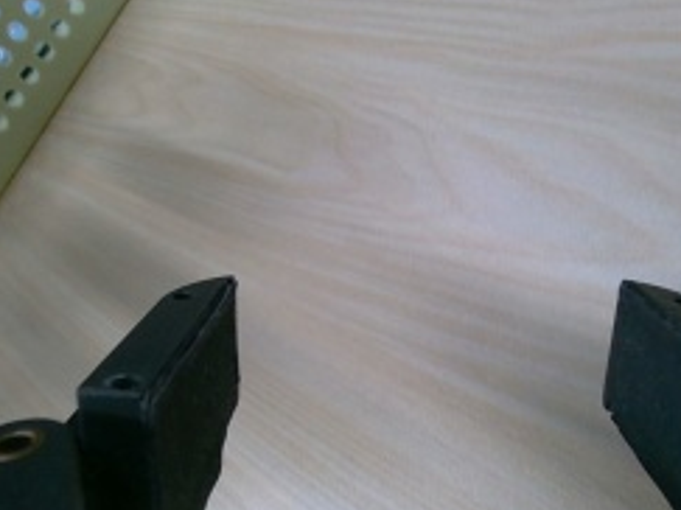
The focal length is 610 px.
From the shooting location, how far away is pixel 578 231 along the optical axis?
157mm

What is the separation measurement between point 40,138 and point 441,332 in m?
0.28

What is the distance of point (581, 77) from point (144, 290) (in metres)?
0.18

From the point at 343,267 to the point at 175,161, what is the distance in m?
0.11

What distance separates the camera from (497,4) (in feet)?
0.67

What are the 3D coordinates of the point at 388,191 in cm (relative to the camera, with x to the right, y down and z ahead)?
(1.6, -2.0, 19.8)

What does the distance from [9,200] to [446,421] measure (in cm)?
28.5

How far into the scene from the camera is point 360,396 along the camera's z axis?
0.17 m

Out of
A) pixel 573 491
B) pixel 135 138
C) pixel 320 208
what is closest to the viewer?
pixel 573 491

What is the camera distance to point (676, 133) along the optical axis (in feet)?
0.50

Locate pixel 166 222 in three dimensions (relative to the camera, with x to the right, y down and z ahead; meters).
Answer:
(-0.071, -0.013, 0.255)

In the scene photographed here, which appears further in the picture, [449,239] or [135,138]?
[135,138]

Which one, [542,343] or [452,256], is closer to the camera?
[542,343]

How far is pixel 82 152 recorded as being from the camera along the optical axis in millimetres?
316

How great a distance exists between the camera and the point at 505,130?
182 millimetres

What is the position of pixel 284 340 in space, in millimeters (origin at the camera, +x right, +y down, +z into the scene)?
(-18, 28, 197)

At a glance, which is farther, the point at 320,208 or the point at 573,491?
the point at 320,208

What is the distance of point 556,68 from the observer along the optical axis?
0.18 metres

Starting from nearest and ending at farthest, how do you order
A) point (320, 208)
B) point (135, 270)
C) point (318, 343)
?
point (318, 343)
point (320, 208)
point (135, 270)

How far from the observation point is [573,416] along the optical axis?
0.461 feet

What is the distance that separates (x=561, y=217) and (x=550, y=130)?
1.13 inches

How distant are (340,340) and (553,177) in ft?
0.26

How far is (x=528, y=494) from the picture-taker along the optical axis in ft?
0.46
